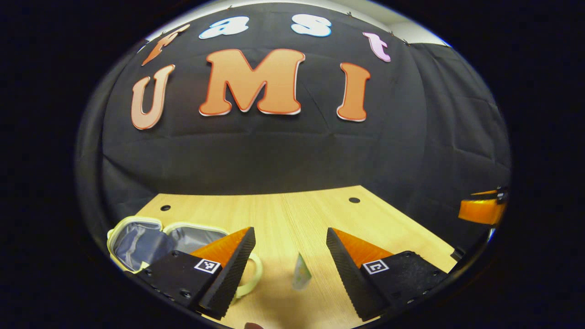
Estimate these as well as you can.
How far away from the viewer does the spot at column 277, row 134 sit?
54.1 cm
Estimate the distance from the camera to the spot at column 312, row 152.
61.4 cm
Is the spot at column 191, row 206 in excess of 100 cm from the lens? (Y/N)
N
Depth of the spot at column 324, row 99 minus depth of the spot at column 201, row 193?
-10.0 cm
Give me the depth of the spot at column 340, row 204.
60.0 cm
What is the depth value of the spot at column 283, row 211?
54.9 cm
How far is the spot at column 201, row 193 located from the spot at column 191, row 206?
10.3 cm
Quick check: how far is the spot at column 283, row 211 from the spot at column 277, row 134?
34.3 cm
